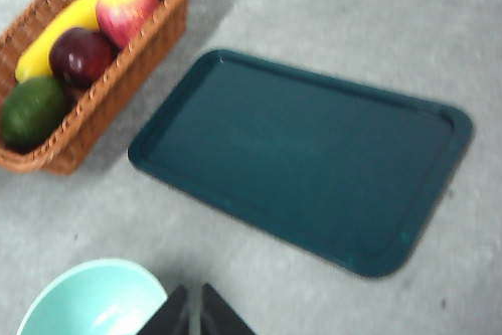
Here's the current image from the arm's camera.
Input: Toward the dark green avocado: must the dark teal tray at (305,157) shift left or right in the frame?
Output: left
Input: Which side of the gripper jaws is the red-orange fruit at (126,6) on in the image, right or left?
Output: left
Input: Left or right: which way does the dark teal tray at (305,157) travel to reach the dark purple fruit at (80,56) in this shot?
Output: left
Input: As the frame is displayed, does the dark purple fruit at (80,56) sit down or up from the dark green avocado?
Output: up
